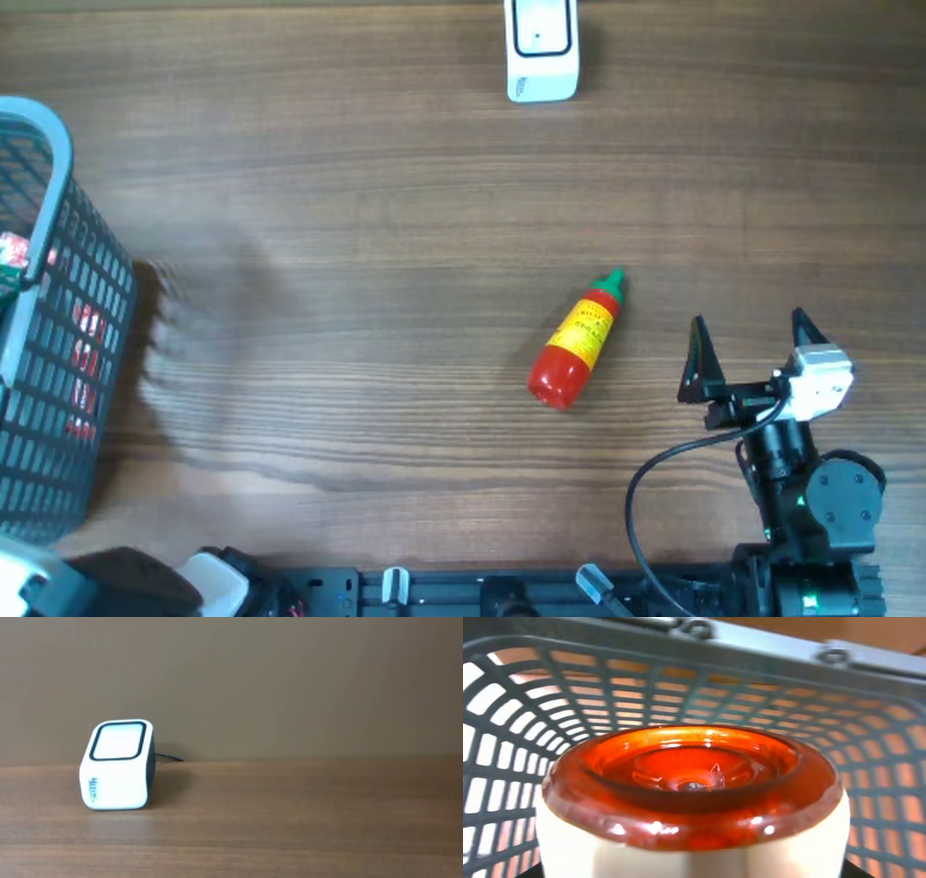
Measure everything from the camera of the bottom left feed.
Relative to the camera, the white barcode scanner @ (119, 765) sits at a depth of 48.8 centimeters.
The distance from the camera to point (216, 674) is 58.9 centimeters.
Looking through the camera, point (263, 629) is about 56.2 centimeters away.
